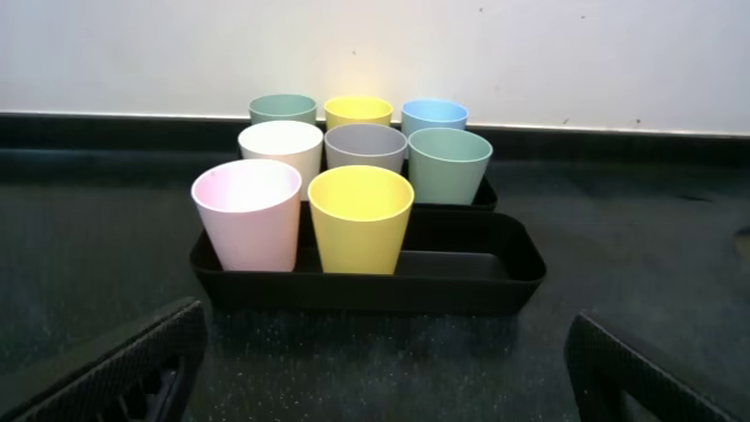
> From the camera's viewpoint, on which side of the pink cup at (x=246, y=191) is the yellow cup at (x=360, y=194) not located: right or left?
left
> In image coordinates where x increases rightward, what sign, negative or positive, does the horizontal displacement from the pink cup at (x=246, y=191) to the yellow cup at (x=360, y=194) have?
positive
